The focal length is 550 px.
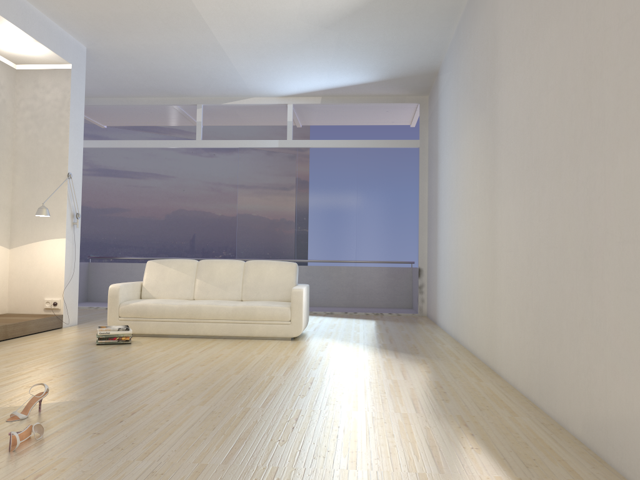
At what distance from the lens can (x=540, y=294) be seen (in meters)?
3.29

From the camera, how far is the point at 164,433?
270cm

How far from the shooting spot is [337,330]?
22.5 ft

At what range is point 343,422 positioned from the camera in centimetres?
292

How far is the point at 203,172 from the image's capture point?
14.7 metres

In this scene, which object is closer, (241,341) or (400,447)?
(400,447)

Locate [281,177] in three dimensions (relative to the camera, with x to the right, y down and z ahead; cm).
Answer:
(-64, -104, 922)

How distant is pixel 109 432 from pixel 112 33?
5.50m

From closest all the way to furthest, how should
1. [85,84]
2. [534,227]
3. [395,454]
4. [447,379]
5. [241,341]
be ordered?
1. [395,454]
2. [534,227]
3. [447,379]
4. [241,341]
5. [85,84]

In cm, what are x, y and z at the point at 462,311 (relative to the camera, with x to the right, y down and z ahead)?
(149, 75, 578)

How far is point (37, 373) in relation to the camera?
160 inches

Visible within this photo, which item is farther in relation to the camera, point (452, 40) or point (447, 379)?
point (452, 40)

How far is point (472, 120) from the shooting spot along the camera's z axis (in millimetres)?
5372

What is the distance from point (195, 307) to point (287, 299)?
108cm

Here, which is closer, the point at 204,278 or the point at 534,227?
the point at 534,227

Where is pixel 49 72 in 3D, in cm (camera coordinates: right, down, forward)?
(-334, -207, 685)

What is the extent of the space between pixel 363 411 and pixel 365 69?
582cm

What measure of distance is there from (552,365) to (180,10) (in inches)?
206

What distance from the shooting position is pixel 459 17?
614 cm

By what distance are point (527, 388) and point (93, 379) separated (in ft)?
9.60

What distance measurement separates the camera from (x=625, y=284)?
2.23 metres

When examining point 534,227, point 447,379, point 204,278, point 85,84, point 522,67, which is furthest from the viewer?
point 85,84

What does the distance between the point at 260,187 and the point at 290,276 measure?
3037mm
